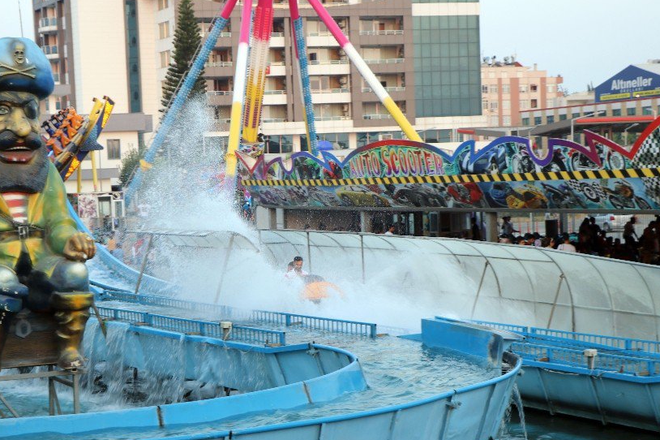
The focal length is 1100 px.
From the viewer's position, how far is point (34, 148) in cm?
1328

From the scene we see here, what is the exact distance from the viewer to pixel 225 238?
76.6ft

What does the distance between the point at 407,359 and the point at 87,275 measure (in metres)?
4.92

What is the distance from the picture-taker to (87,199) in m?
54.1

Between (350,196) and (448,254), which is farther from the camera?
(350,196)

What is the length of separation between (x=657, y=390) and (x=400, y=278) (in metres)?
7.46

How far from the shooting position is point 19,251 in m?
13.1

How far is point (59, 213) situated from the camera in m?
13.4

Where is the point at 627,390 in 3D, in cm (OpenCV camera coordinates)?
(479, 273, 1771)

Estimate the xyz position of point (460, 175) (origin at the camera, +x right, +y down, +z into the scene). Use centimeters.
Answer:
(337, -114, 2852)

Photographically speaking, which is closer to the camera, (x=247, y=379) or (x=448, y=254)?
(x=247, y=379)

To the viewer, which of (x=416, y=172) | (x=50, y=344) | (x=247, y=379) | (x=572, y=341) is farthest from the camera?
(x=416, y=172)

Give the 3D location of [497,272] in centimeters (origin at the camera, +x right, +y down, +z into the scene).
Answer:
(343, 107, 2255)

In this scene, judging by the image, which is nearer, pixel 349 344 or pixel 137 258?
pixel 349 344

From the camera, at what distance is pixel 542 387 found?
62.6 feet

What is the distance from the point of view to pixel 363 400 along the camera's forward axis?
1295 centimetres

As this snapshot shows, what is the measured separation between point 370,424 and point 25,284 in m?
4.68

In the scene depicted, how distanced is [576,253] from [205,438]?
12815mm

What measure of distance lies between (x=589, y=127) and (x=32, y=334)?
19769 millimetres

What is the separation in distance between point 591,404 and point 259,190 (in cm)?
2515

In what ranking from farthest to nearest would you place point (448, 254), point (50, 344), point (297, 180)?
point (297, 180) > point (448, 254) > point (50, 344)

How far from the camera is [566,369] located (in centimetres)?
1855

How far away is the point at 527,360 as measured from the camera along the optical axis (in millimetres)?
19183
